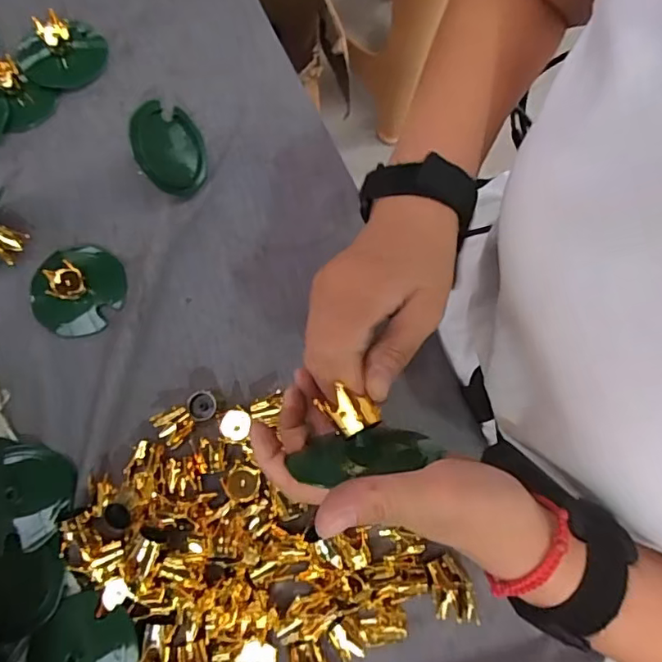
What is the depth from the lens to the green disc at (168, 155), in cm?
44.2
